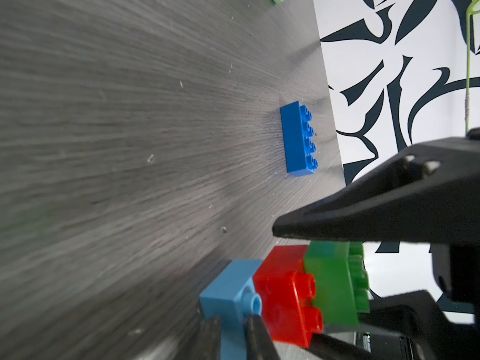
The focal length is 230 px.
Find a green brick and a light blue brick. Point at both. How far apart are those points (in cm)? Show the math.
Green brick: pixel (334, 259), depth: about 9.3 cm
Light blue brick: pixel (230, 299), depth: about 8.8 cm
Offset in the image plane: about 4.4 cm
Depth offset = 9.3 - 8.8 = 0.5 cm
Straight-line distance = sqrt(offset in the image plane^2 + depth offset^2) = sqrt(4.4^2 + 0.5^2) = 4.4 cm
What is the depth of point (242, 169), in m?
0.14
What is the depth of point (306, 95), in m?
0.33
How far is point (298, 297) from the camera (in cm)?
9.1
